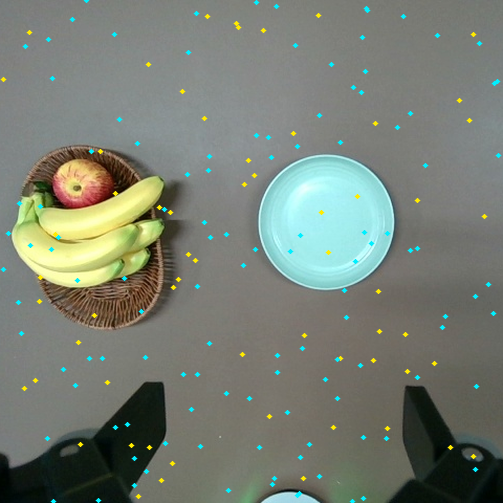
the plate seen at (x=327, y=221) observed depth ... 60.9 cm
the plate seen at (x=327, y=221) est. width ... 20.1 cm
